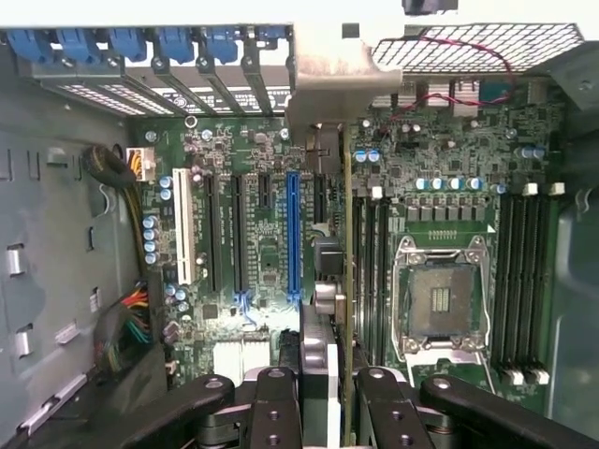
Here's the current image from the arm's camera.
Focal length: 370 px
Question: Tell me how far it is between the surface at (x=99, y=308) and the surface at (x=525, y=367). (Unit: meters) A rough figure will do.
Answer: 0.32m

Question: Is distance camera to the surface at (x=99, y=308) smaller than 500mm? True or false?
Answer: true

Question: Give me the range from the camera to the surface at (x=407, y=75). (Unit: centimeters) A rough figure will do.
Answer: 24cm

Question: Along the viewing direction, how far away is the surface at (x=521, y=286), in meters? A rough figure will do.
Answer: 0.29m

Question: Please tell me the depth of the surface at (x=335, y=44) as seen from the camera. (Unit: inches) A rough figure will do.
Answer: 4in

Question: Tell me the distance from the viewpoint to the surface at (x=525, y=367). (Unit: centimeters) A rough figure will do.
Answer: 29cm

